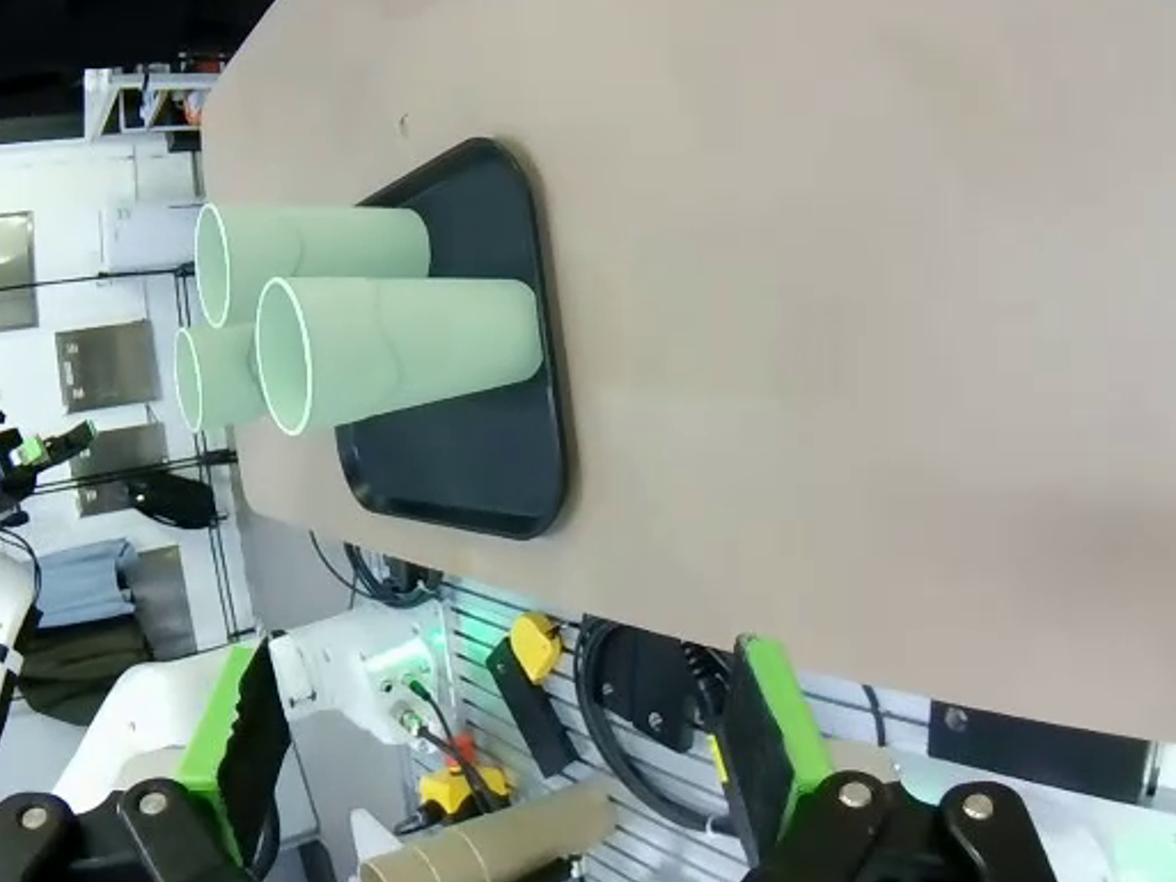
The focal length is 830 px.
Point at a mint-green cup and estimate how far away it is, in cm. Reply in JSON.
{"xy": [354, 347], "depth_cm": 42.2}
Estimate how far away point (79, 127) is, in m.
3.958
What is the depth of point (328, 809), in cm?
402.4
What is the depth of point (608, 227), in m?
0.446
